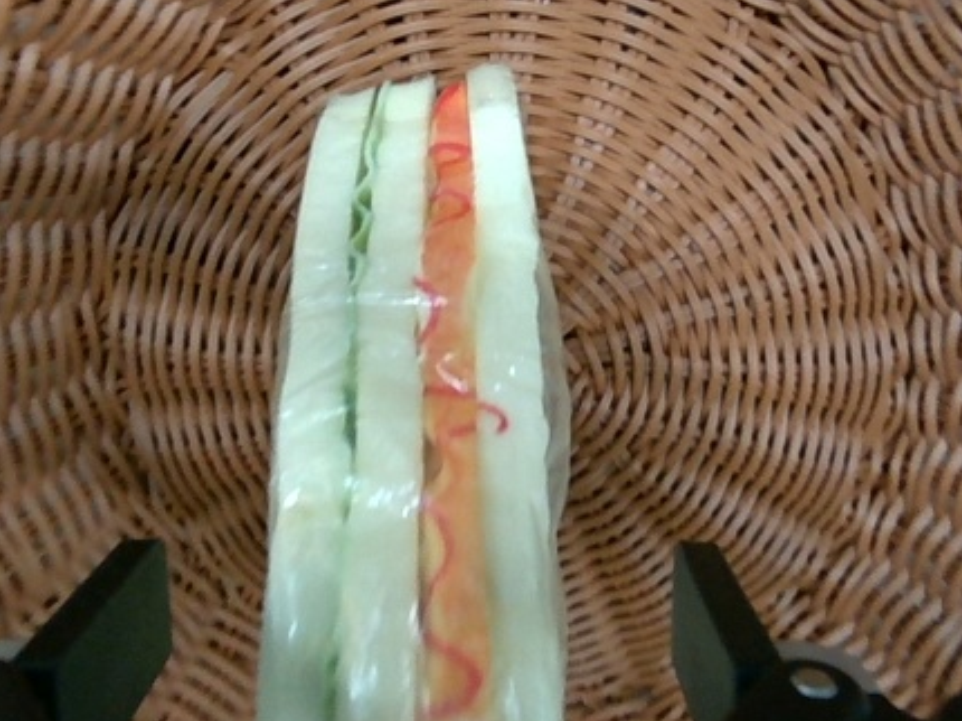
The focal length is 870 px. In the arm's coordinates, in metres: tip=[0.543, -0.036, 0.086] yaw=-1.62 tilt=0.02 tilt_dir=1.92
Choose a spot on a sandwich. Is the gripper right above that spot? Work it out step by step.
Sandwich: pixel (421, 471)
Spot straight below the gripper: (427, 556)
Gap right in the image ≈ 0.001 m
Gap up in the image ≈ 0.021 m
Image right, in the arm's axes = (cos(yaw), sin(yaw)) = (cos(-1.62), sin(-1.62)) = (-0.049, -0.999)
Image up, in the arm's axes = (-sin(yaw), cos(yaw)) = (0.999, -0.049)
Move = gap right × image right + gap up × image up = 0.001 × (-0.049, -0.999) + 0.021 × (0.999, -0.049) = (0.021, -0.002) m
Target = tip + move = (0.543, -0.036) + (0.021, -0.002) = (0.564, -0.038) m
Length of the move = √(0.021² + (-0.002)²) = 0.021 m
Lined up (within 0.02 m)? 0.021 ≥ 0.02, so no
